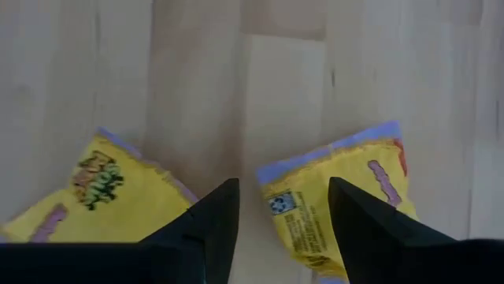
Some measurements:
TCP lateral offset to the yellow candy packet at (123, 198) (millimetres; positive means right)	-66
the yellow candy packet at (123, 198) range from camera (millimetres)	108
